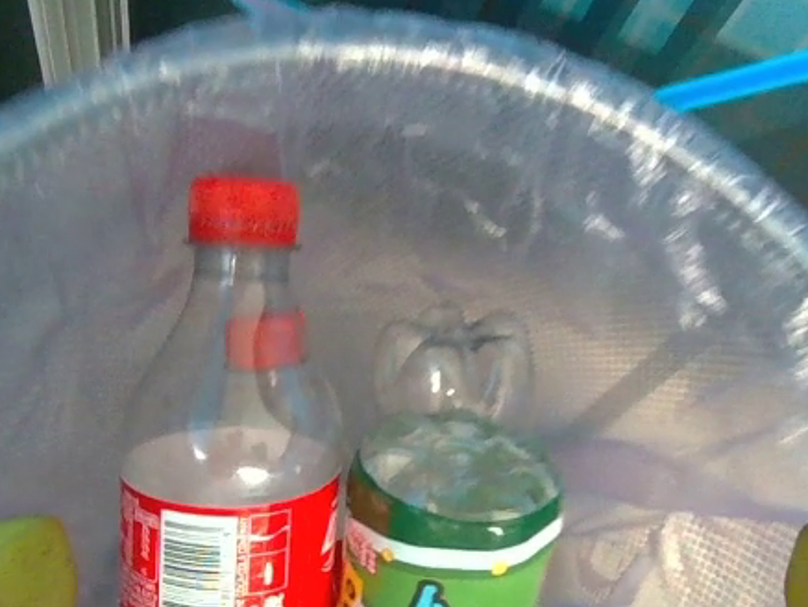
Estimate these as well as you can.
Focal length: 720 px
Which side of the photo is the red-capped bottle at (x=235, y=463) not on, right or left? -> right
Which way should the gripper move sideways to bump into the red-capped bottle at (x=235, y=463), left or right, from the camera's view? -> left
